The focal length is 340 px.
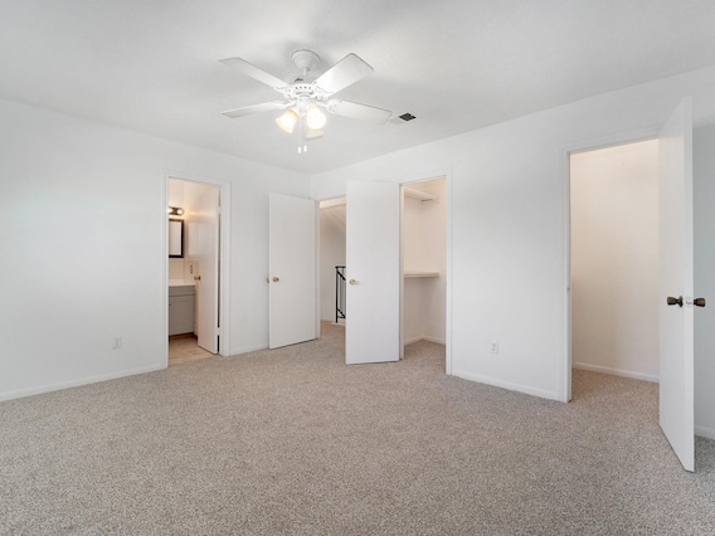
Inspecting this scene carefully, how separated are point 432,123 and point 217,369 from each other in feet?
10.9

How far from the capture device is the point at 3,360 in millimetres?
2782

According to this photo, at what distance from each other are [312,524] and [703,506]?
1792 millimetres

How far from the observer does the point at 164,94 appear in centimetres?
265

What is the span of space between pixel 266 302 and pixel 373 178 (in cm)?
218

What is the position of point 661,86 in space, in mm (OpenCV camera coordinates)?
(2138, -1279, 2357)

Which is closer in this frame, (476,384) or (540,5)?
(540,5)

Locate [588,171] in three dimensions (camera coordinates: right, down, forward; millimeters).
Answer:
(2485, -1035, 3610)

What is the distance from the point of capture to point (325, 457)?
6.39 feet

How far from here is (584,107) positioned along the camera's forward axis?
105 inches

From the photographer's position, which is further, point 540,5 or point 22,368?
point 22,368

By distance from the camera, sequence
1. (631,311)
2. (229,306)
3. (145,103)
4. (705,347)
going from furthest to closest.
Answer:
(229,306), (631,311), (145,103), (705,347)

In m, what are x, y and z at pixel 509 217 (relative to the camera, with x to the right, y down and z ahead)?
(1.40, -0.47, 3.10)

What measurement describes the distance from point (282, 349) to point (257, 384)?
1328 mm

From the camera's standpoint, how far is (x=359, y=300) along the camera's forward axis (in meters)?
3.96

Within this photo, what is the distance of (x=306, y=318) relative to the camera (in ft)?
16.2

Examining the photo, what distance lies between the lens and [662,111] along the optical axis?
7.76 feet

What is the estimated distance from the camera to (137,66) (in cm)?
226

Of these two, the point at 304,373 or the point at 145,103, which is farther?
the point at 304,373

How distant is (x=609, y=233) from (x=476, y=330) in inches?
69.7

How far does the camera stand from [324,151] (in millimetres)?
4015

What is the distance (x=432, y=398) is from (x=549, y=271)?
1.47 m

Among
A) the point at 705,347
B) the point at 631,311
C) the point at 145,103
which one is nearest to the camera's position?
the point at 705,347
